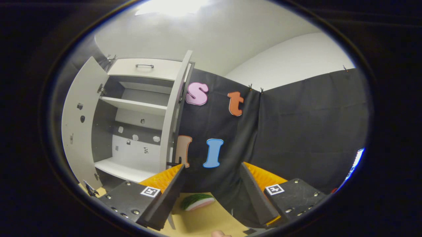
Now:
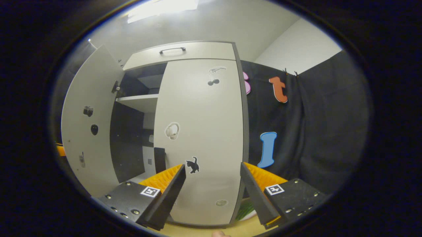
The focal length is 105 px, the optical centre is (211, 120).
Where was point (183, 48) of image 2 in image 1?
[152, 66]
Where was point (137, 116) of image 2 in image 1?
[112, 110]
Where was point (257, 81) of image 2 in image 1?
[216, 94]
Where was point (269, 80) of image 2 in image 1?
[228, 94]
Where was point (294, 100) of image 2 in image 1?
[250, 115]
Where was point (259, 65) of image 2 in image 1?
[225, 79]
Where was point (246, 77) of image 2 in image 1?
[206, 89]
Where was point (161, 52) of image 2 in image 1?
[136, 65]
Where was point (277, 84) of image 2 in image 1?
[235, 99]
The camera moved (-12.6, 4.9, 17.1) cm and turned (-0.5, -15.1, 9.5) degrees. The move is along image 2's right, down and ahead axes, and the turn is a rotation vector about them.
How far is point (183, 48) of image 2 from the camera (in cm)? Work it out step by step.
Match in image 1: (152, 66)
Lens distortion: too large to triangulate
Depth ~ 33.0 cm
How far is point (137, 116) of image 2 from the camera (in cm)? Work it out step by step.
Match in image 1: (112, 110)
Lens distortion: too large to triangulate
Depth ~ 51.1 cm
